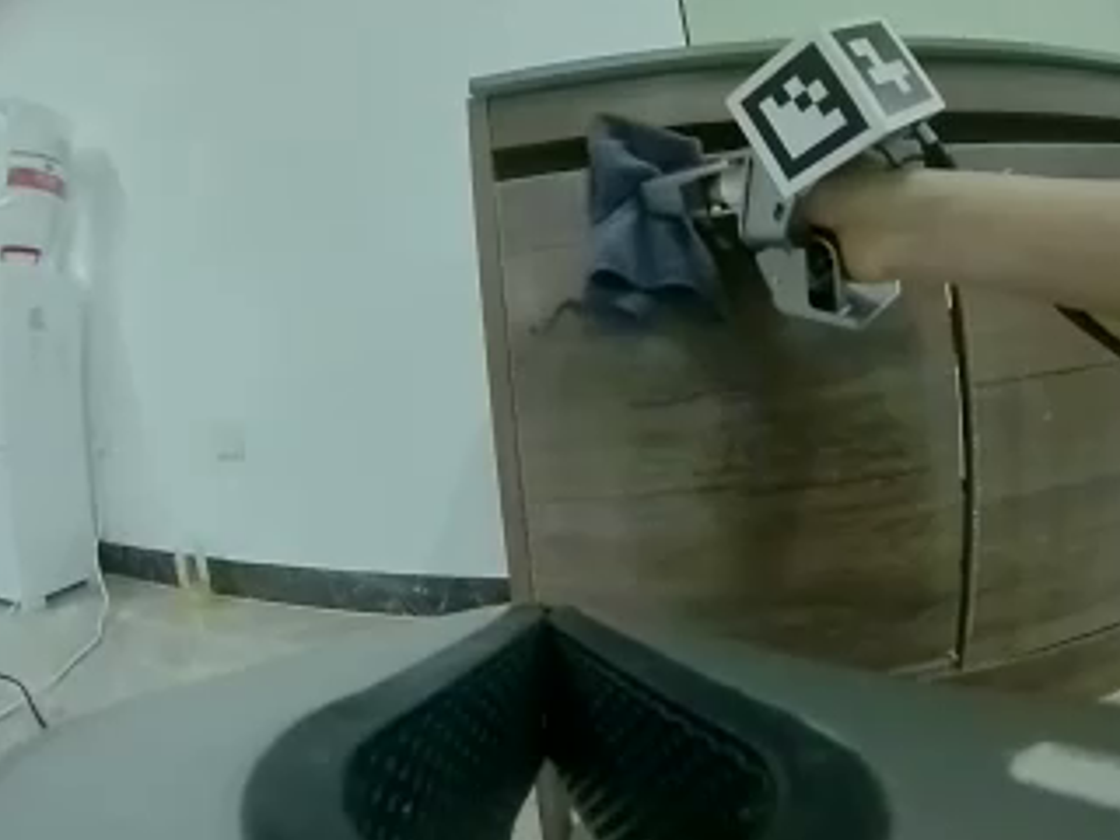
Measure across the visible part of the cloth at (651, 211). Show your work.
Actual span ≈ 13.3 cm
Edges: (651, 127), (651, 306)
Span in pixels = 306 - 127 = 179 px
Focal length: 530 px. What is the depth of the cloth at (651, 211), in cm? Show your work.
Distance = focal length * actual span / span in pixels = 530 * 13.3 / 179 = 39.4 cm
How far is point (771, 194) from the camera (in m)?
0.26
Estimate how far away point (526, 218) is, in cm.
41.4
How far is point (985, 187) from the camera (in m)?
0.21
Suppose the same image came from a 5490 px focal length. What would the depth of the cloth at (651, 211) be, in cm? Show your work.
Distance = focal length * actual span / span in pixels = 5490 * 13.3 / 179 = 407.9 cm
